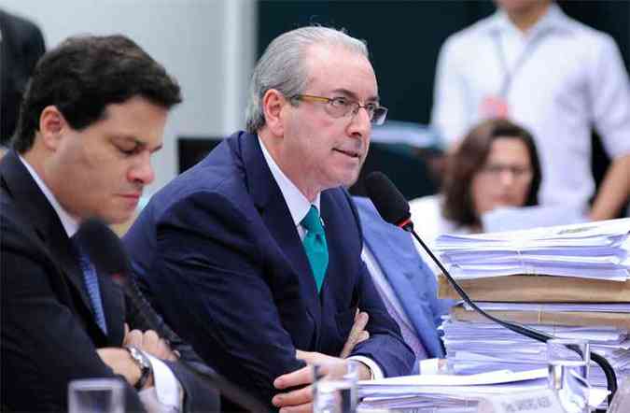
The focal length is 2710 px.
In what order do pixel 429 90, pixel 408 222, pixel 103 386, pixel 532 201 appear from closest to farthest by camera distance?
pixel 103 386 < pixel 408 222 < pixel 532 201 < pixel 429 90

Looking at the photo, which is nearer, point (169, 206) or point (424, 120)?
point (169, 206)

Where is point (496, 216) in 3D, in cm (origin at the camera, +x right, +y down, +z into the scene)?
(54, 3, 814)

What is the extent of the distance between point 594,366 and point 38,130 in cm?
127

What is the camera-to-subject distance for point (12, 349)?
13.3ft

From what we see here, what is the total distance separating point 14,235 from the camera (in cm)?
411

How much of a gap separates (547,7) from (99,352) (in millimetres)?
7035

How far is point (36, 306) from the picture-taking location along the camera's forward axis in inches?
161

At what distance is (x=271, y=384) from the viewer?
4984 mm

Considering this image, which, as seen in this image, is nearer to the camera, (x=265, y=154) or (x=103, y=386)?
(x=103, y=386)

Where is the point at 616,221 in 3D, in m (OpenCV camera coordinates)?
(0.58, 0.03, 5.26)

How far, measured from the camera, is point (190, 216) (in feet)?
16.4

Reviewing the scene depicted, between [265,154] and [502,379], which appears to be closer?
[502,379]

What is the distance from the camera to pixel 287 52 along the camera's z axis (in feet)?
17.4

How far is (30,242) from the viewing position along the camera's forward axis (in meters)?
4.13

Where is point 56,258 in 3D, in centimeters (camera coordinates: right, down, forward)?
(-41, 8, 430)

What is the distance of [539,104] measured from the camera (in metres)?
10.9

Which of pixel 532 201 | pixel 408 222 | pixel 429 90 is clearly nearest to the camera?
pixel 408 222

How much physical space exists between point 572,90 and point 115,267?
284 inches

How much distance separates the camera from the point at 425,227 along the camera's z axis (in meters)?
9.30

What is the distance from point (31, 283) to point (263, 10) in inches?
366

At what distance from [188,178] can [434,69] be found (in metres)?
8.36

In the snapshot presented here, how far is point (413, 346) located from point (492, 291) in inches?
30.8
